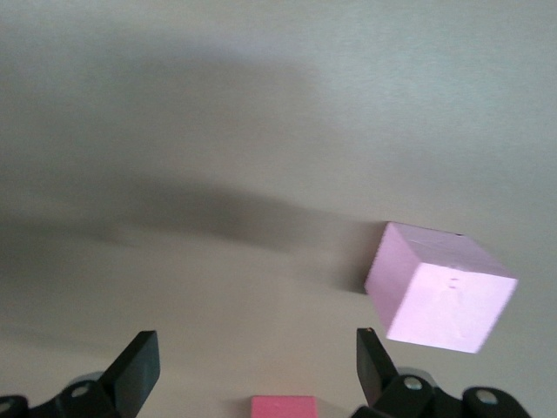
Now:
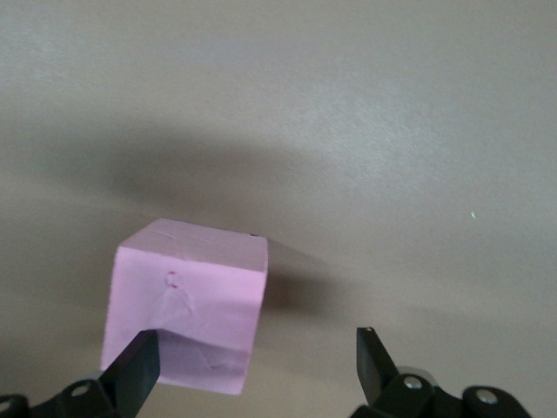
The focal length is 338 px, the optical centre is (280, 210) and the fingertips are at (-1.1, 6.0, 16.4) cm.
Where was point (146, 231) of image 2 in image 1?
[404, 240]
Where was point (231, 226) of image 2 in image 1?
[439, 227]
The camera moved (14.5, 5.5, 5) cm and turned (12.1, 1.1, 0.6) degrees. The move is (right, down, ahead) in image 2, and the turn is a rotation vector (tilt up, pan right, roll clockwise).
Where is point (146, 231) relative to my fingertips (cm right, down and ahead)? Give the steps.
Match in image 1: (404, 240)
Lens distortion: small
Corrected for the turn = (404, 240) rotated by (-12.1, -1.1, -0.6) degrees = (402, 313)
Disparity in x = 402 - 146 = 256 px
Pixels from centre = 402 - 280 = 122 px
Depth = (focal length · move right - pixels from centre · move ahead) / disparity = (338 · 14.5 - 122 · 5) / 256 = (4901 - 610) / 256 = 4291 / 256 = 16.8 cm
Right of the camera = (x - centre x) · depth / focal length = (146 - 280) · 16.8 / 338 = -6.7 cm
Down from the camera = (y - centre y) · depth / focal length = (231 - 210) · 16.8 / 338 = 1.0 cm
From the fingertips = (right, down, depth) - fingertips = (-6.7, 1.0, 16.8) - (-1.1, 6.0, 16.4) = (-5.6, -5.0, 0.4) cm
Is that point where the fingertips would close? no
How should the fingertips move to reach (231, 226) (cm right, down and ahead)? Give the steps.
Match in image 1: (439, 227)
Lens distortion: small
Corrected for the turn = (439, 227) rotated by (-12.1, -1.1, -0.6) degrees = (437, 298)
Disparity in x = 437 - 231 = 206 px
Pixels from centre = 437 - 280 = 157 px
Depth = (focal length · move right - pixels from centre · move ahead) / disparity = (338 · 14.5 - 157 · 5) / 206 = (4901 - 785) / 206 = 4116 / 206 = 20.0 cm
Right of the camera = (x - centre x) · depth / focal length = (231 - 280) · 20.0 / 338 = -2.9 cm
Down from the camera = (y - centre y) · depth / focal length = (226 - 210) · 20.0 / 338 = 0.9 cm
From the fingertips = (right, down, depth) - fingertips = (-2.9, 0.9, 20.0) - (-1.1, 6.0, 16.4) = (-1.8, -5.1, 3.6) cm
Is that point where the fingertips would close? no
